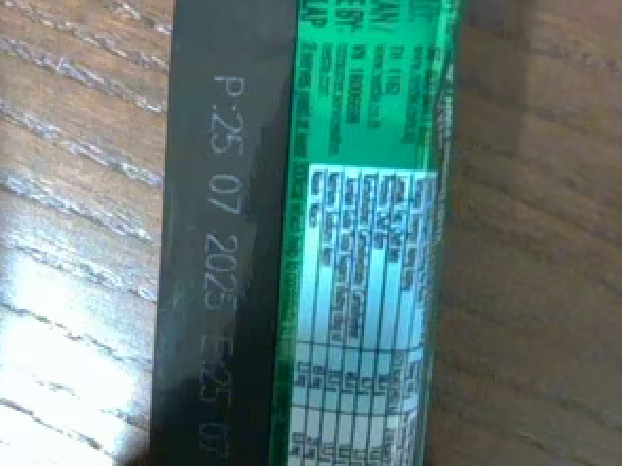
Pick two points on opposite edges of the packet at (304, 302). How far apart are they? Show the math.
True size ~ 2.8 cm
Opposite edges: (160, 291), (430, 313)
Size in pixels = sqrt((430 - 160)**2 + (313 - 291)**2) = 271 px
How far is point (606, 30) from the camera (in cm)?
8.3
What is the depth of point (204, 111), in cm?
6.8
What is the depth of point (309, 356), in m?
0.069
